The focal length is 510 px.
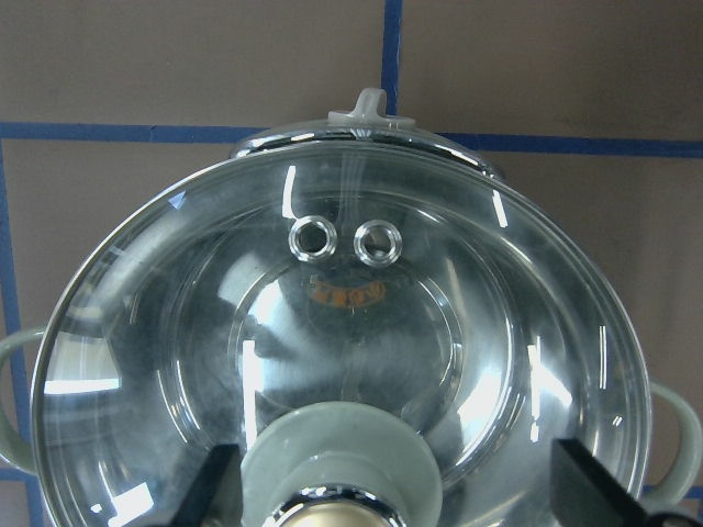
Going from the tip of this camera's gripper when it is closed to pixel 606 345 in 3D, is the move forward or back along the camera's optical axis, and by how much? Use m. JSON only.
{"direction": "forward", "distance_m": 0.032}

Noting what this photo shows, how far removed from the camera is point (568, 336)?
19.9cm

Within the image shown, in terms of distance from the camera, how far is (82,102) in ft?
0.989

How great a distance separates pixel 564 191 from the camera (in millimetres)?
312

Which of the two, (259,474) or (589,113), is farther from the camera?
(589,113)

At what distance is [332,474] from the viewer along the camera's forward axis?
0.494 feet

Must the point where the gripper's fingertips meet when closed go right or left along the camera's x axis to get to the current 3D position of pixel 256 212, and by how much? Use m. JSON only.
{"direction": "left", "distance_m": 0.049}

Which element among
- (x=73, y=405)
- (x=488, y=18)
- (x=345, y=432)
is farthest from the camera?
(x=488, y=18)

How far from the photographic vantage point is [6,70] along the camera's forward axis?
29.7 centimetres

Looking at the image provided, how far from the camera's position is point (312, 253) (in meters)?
0.196

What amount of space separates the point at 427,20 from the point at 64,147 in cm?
23.0

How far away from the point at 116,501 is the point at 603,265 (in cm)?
29.5

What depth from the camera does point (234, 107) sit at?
30.2 centimetres

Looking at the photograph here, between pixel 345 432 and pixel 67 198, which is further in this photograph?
pixel 67 198

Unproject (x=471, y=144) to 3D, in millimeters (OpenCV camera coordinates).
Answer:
(68, -70, 305)

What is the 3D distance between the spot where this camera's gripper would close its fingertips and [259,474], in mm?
44

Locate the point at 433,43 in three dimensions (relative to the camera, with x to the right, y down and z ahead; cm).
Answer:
(4.3, -12.6, 29.4)

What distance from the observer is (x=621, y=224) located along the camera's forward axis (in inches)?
12.45

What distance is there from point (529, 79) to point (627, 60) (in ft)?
0.189

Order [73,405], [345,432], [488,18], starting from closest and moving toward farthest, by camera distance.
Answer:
[345,432] < [73,405] < [488,18]

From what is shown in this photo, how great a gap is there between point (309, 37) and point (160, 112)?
0.323 ft

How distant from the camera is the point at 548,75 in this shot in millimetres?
297

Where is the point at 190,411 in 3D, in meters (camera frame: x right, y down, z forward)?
(-0.076, 0.068, 0.229)

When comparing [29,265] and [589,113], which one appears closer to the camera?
[589,113]

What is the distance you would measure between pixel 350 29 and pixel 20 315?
27.8 centimetres

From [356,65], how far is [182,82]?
0.337 ft

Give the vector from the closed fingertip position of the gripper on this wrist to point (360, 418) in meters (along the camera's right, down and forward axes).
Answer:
(-0.010, -0.008, 0.008)
